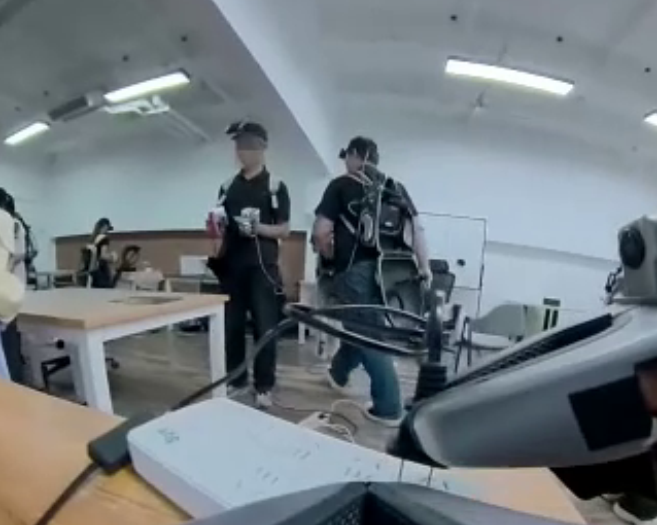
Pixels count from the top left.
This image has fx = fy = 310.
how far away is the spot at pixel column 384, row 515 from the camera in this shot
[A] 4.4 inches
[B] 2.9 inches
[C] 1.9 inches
[B] 2.9 inches
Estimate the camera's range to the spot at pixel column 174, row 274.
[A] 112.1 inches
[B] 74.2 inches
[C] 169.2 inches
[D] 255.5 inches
[C] 169.2 inches
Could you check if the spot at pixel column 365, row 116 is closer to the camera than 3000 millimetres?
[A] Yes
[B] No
[B] No
